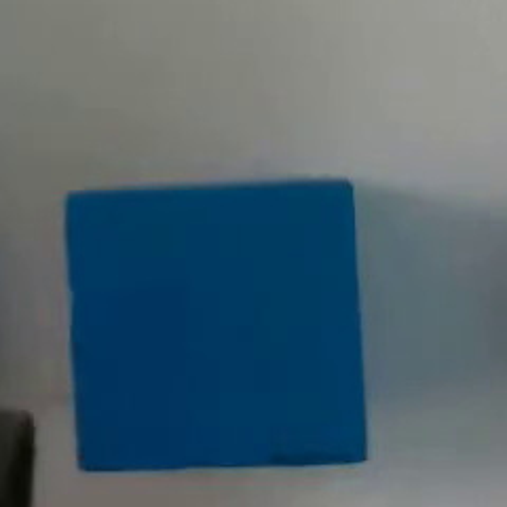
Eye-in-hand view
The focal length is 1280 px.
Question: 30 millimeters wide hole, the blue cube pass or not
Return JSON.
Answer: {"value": false}

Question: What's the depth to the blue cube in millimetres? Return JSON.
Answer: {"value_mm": 221}

